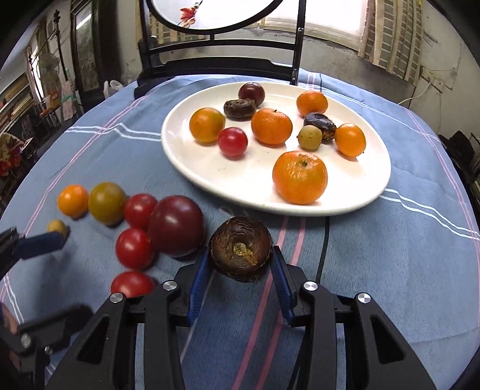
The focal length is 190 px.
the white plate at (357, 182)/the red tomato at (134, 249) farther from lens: The white plate
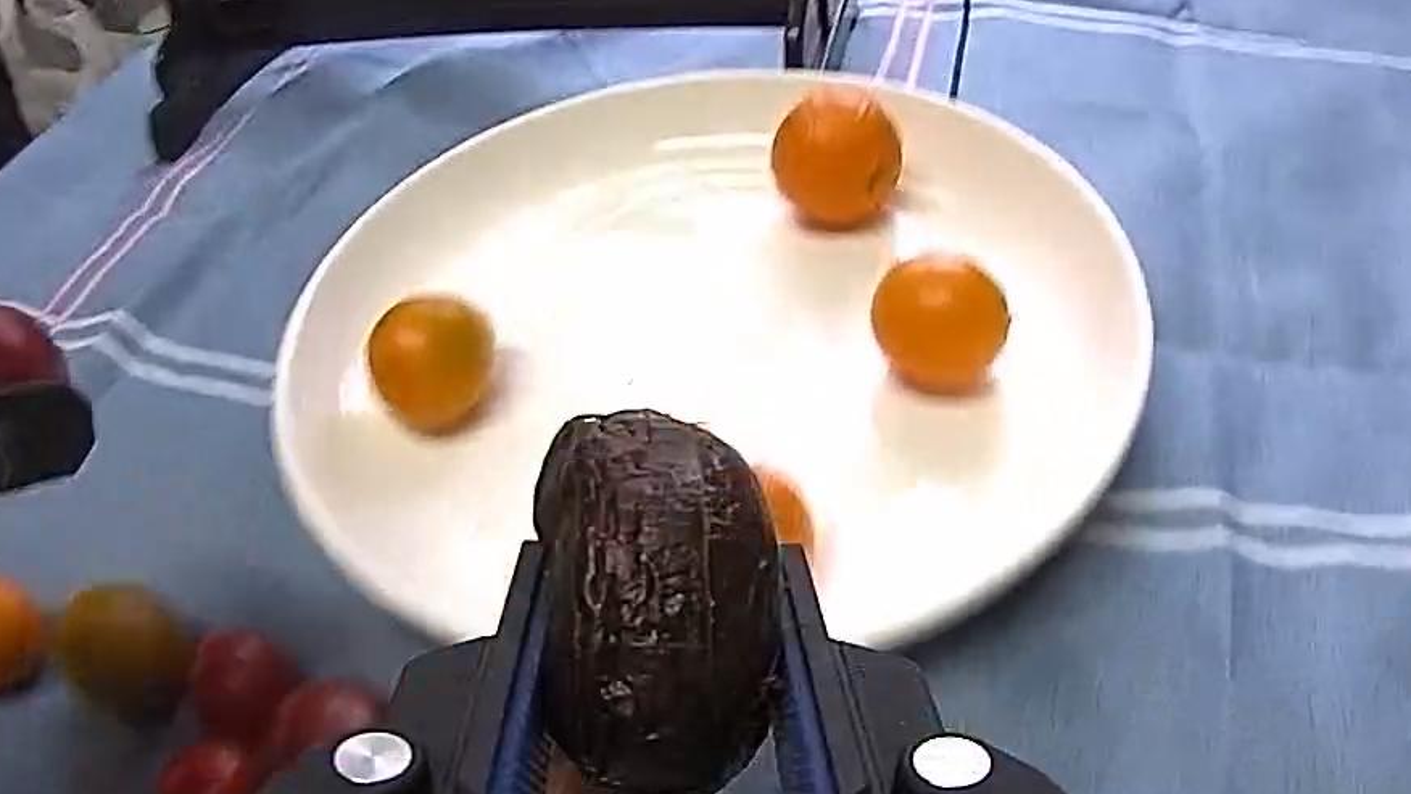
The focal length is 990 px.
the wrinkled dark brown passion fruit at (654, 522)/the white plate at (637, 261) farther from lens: The white plate
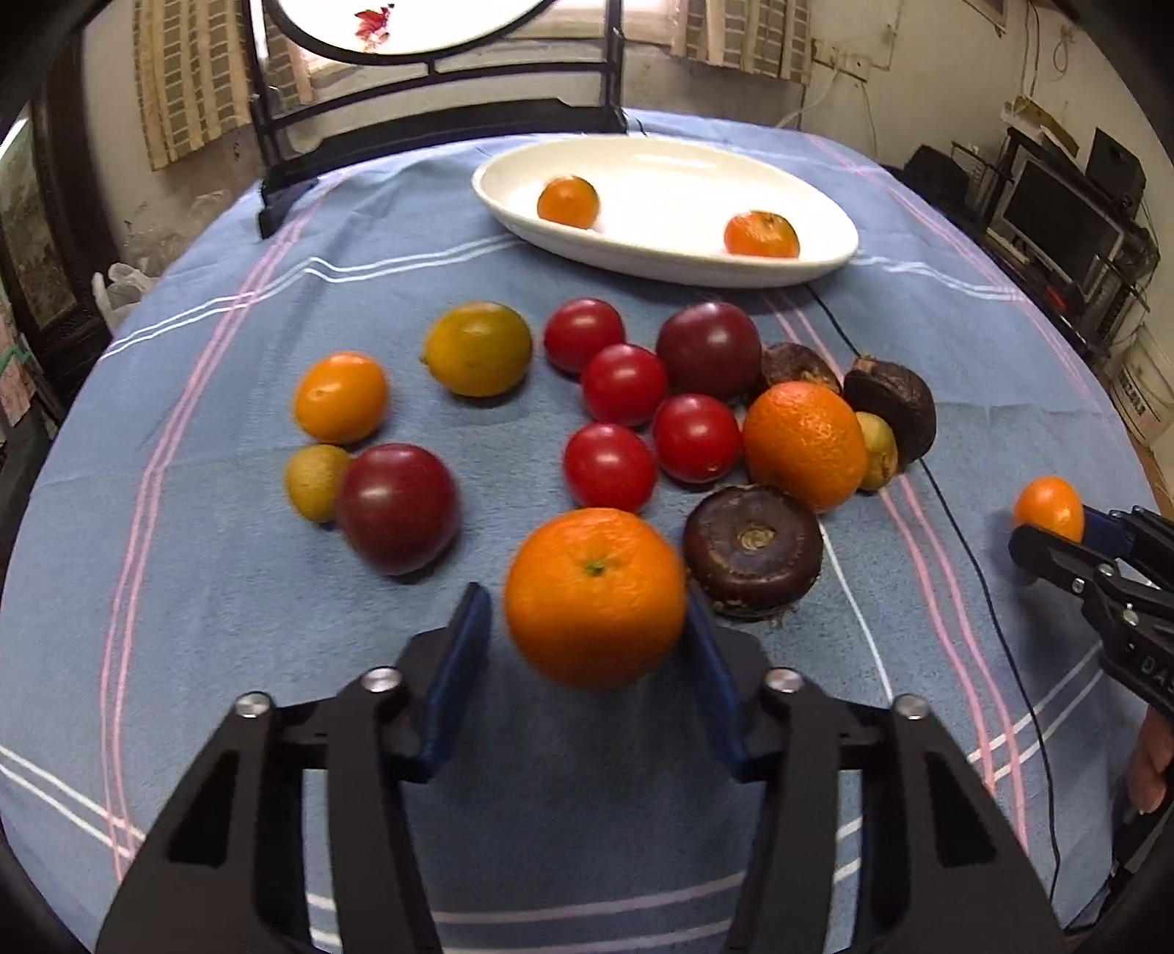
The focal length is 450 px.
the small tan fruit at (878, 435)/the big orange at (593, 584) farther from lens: The small tan fruit
